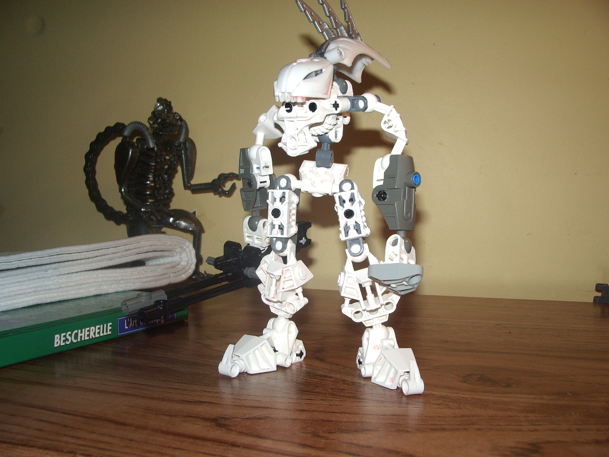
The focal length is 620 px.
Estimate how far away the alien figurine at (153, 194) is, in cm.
59.5
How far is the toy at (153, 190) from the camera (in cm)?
59.5
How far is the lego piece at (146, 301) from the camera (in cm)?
31.9
